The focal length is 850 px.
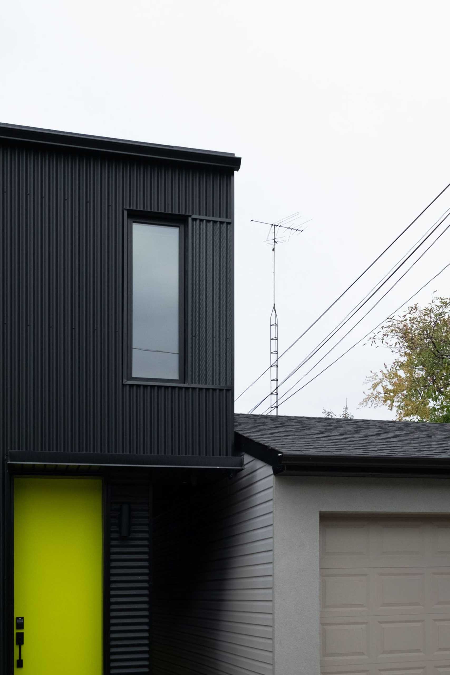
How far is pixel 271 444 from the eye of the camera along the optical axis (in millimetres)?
8234

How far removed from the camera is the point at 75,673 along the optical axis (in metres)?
8.30

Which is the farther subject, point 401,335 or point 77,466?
point 401,335

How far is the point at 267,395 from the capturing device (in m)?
34.0

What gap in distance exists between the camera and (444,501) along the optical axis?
851 centimetres

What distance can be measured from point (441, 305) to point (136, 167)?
71.4 feet

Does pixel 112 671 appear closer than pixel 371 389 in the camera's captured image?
Yes

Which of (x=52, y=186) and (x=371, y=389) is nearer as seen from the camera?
(x=52, y=186)

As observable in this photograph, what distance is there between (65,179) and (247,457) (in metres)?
3.49

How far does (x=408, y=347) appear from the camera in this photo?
95.1 feet

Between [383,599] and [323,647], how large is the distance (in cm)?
79

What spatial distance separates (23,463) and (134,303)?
208cm

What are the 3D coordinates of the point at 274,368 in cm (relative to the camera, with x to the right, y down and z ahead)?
(159, 99, 2723)

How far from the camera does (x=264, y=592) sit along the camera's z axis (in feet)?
26.4

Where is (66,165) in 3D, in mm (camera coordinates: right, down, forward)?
(-1674, -1823, 8945)

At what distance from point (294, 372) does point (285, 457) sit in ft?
76.5

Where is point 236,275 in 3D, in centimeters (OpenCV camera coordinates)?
(58, -303, 4141)

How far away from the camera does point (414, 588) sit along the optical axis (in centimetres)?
848

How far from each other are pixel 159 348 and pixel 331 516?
2516 mm

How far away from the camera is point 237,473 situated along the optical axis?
30.2 ft

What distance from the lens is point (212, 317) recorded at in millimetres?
9211
